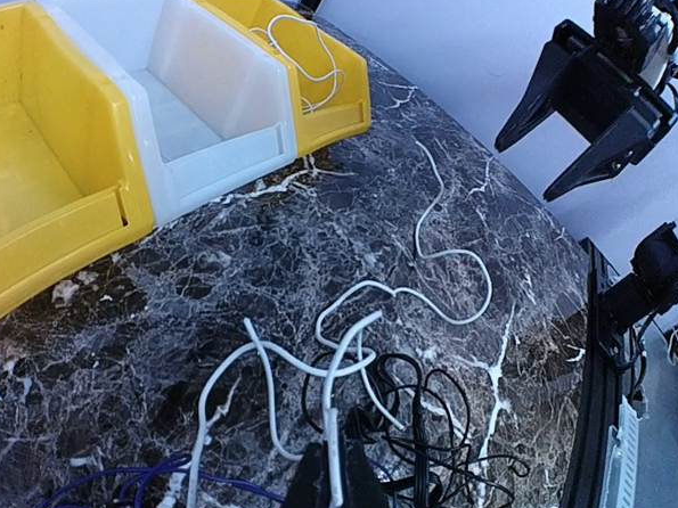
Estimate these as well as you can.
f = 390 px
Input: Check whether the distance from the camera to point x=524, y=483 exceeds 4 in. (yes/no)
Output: yes
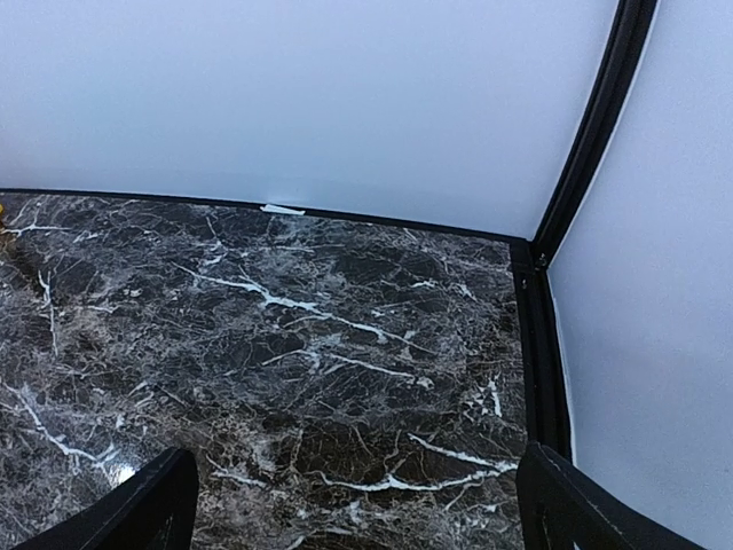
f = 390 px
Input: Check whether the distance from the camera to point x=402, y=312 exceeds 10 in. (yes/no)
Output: yes
